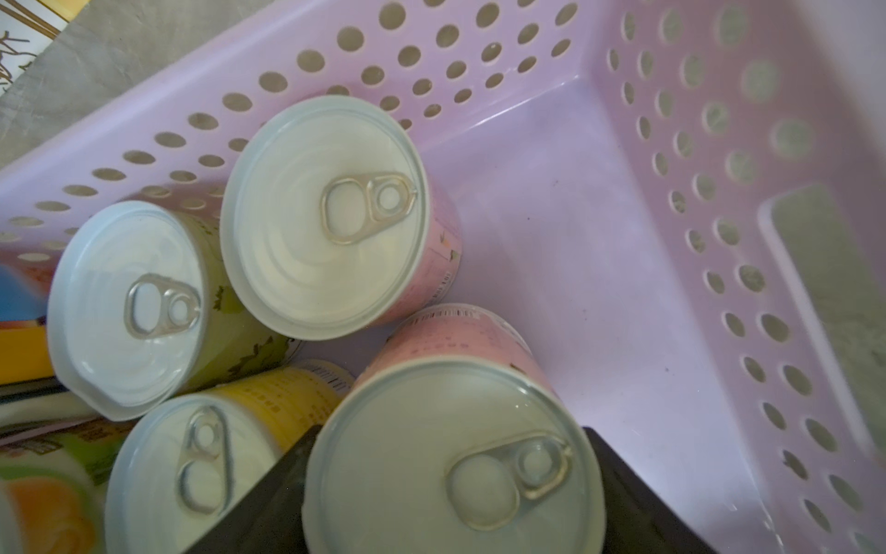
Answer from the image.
narrower than 4 cm, the can near x=343, y=229? no
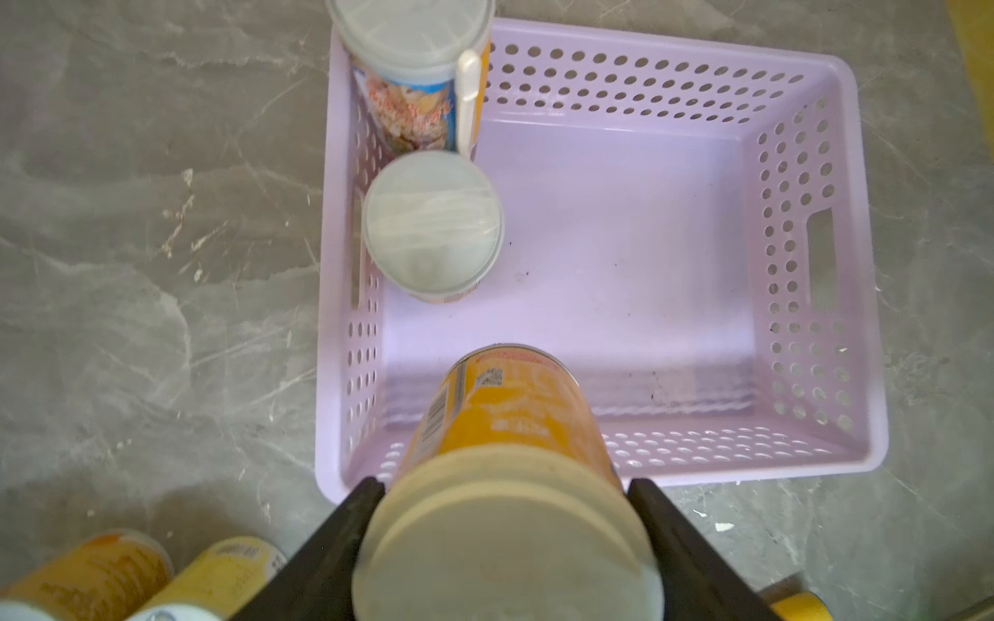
narrower than 17 cm, the white-topped can near x=433, y=212? yes
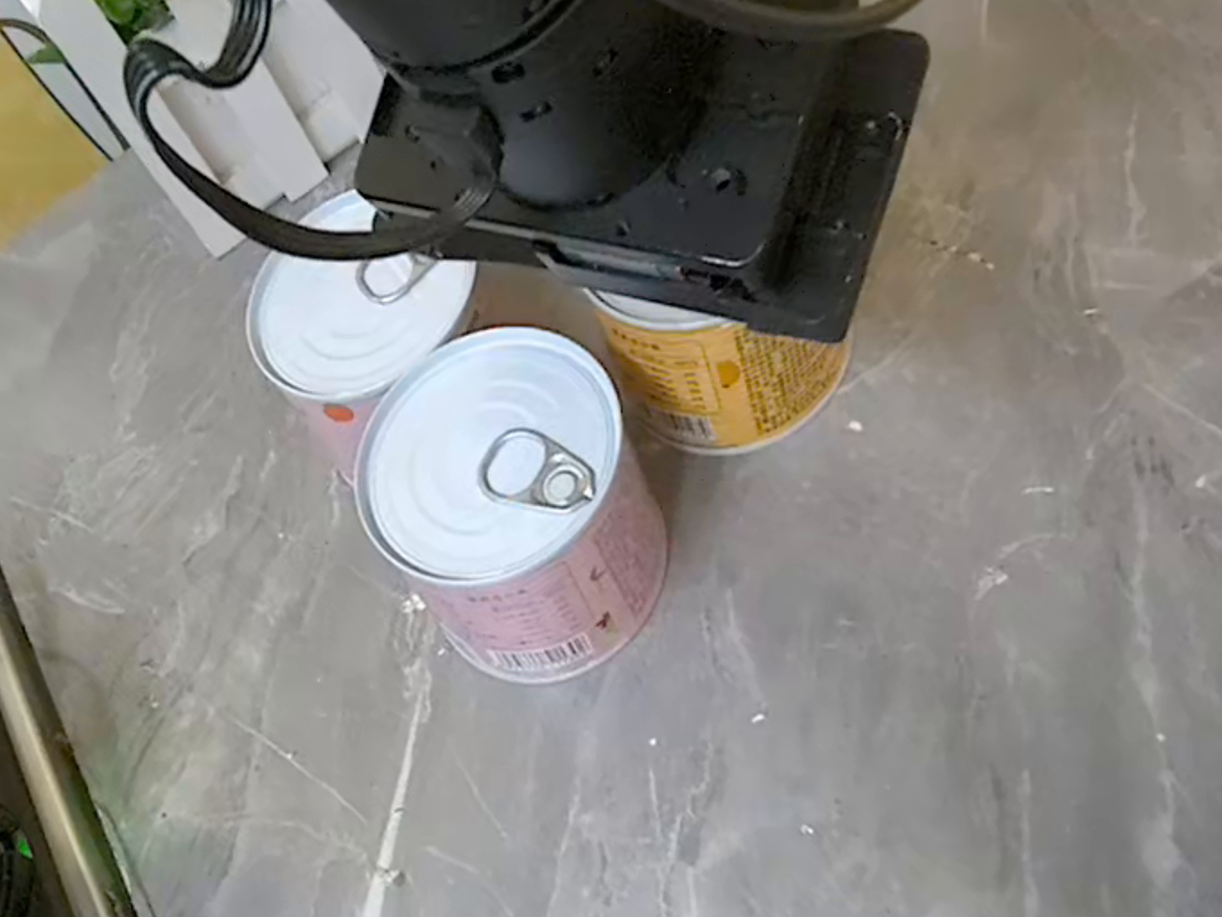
narrower than 13 cm, the pink can near x=503, y=496? yes
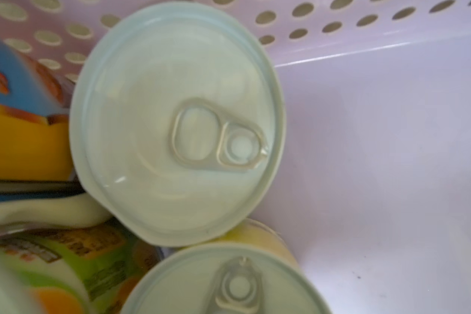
narrower than 10 cm, the cloudy plastic lid near x=177, y=128? yes
